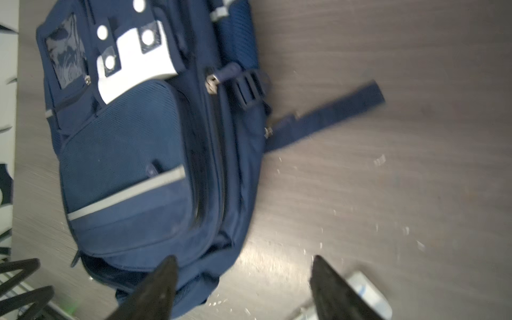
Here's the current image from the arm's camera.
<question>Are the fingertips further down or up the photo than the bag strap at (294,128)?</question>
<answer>Down</answer>
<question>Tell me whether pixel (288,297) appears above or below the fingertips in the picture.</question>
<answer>Below</answer>
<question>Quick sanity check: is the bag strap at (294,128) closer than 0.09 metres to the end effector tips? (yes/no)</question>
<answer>No</answer>
